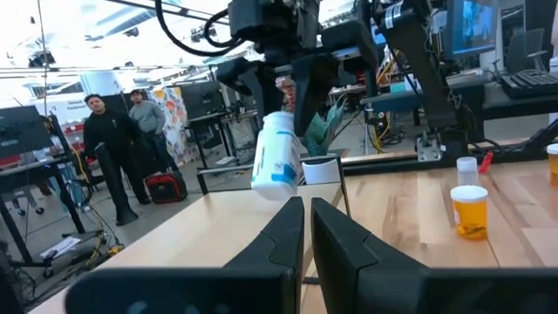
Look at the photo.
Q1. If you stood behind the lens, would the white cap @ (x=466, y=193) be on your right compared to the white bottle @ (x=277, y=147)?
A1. Yes.

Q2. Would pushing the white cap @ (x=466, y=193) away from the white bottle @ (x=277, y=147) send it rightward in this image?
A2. Yes.

